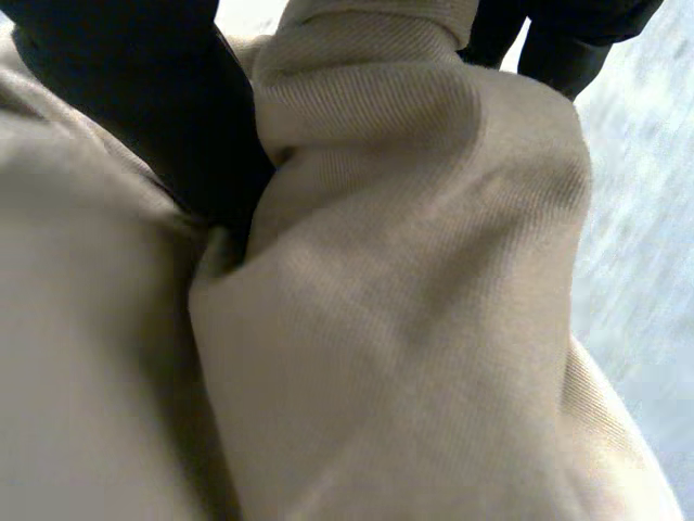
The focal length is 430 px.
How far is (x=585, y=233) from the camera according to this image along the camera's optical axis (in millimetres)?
517

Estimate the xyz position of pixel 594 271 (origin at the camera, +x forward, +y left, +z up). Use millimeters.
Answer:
(502, -297, -18)

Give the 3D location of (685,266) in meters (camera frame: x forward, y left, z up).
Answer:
(0.494, -0.400, -0.011)

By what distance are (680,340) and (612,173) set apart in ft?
0.695

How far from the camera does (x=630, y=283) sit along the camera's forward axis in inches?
19.45

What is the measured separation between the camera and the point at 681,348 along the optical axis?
0.470 m

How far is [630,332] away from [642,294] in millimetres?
48

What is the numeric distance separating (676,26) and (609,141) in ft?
0.692

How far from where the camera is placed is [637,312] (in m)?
0.485

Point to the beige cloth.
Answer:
(411, 270)

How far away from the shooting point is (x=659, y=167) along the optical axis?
0.531 meters

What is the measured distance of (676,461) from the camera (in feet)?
1.449

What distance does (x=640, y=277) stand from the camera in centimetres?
49.5

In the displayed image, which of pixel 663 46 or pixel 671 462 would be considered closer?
pixel 671 462

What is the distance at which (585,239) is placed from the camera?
0.515m

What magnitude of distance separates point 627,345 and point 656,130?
28.5 centimetres
